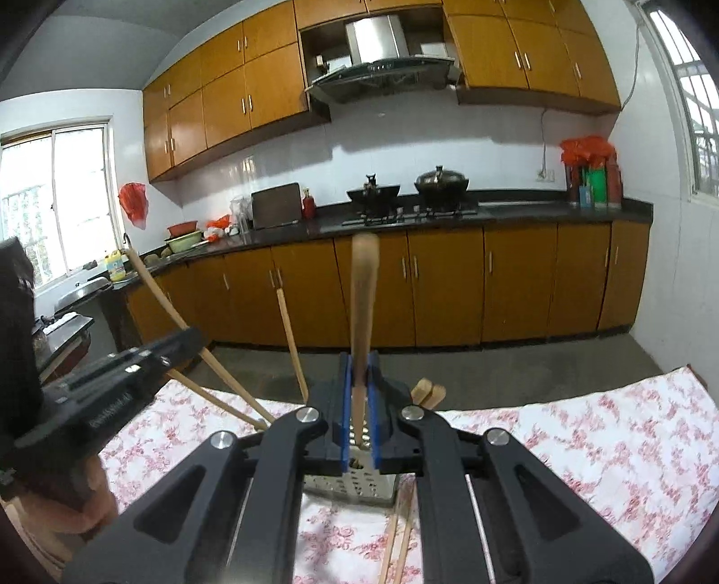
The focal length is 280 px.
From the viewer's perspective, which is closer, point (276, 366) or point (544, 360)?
point (544, 360)

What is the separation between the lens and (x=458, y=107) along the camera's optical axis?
1.441 m

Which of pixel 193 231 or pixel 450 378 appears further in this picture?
pixel 193 231

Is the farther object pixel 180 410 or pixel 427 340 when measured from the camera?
pixel 427 340

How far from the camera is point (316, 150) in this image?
177.1 centimetres

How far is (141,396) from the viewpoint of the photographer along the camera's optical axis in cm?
8.7

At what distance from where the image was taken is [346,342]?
5.340ft

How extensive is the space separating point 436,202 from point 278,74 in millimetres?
1261

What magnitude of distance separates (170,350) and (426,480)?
15.4cm

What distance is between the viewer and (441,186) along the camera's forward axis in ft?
4.407

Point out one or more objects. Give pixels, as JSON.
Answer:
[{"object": "floral tablecloth", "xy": [608, 449]}]

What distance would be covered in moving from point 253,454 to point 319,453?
21mm

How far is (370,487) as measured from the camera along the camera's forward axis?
0.797 feet

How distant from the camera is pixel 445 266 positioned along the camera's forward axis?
52.16 inches

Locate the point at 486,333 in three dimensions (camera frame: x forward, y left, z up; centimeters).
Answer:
(141.1, -70.4, -22.8)

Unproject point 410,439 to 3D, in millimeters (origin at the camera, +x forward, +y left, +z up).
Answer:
(72, -15, -43)

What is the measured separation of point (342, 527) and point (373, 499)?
52mm

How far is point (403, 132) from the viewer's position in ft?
5.242
